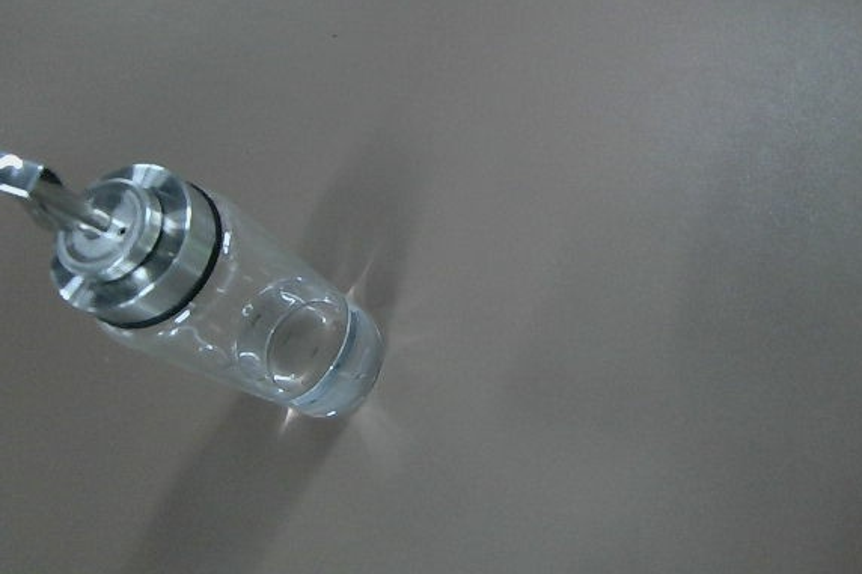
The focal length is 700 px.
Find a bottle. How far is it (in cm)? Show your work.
Location: (183, 280)
Opposite edges: (146, 352), (222, 196)
Size in pixels = √((222 - 146)² + (352 - 196)²) = 174 px
Real size ≈ 5.8 cm
Distance from the camera = focal length · real size / size in pixels = 700 · 5.8 / 174 = 23.3 cm
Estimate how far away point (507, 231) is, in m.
0.376
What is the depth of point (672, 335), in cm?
33.7
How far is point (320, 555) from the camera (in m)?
0.330
